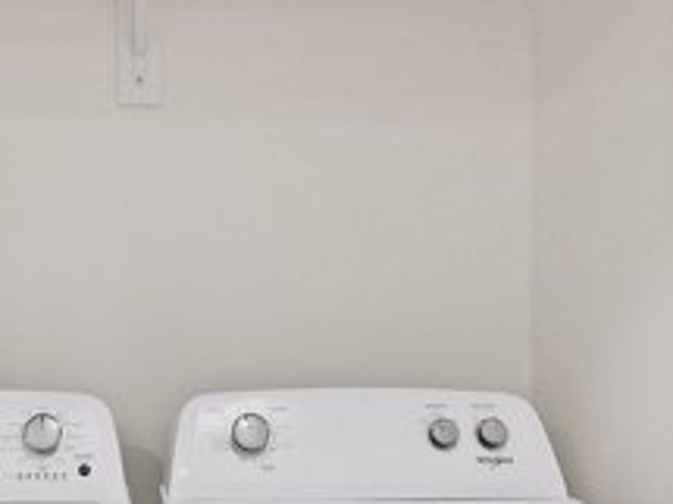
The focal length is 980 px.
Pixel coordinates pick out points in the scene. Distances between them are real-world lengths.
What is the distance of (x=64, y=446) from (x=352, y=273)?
636 millimetres

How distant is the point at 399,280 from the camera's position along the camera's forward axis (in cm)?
186

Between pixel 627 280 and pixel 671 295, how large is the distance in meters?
0.11

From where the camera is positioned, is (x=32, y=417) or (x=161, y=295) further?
(x=161, y=295)

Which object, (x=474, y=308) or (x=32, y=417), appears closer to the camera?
(x=32, y=417)

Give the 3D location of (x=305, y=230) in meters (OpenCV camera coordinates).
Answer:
(-0.06, -0.04, 1.82)

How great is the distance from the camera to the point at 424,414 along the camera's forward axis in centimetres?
164

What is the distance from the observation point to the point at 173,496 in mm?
1489

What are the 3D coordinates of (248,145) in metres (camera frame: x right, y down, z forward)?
(-0.17, -0.19, 1.80)

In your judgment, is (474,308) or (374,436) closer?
(374,436)

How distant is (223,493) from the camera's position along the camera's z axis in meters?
1.51

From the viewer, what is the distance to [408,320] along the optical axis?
186cm

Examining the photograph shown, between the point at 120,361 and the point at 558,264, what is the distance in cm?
80

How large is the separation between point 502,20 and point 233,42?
19.7 inches

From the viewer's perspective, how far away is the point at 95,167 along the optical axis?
5.67ft

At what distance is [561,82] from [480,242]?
1.03 feet

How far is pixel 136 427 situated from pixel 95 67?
0.66 metres

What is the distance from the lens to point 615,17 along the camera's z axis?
1.67 m

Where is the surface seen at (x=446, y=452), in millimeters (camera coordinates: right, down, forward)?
(169, 326, 1618)

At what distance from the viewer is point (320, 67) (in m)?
1.83

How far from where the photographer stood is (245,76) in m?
1.80
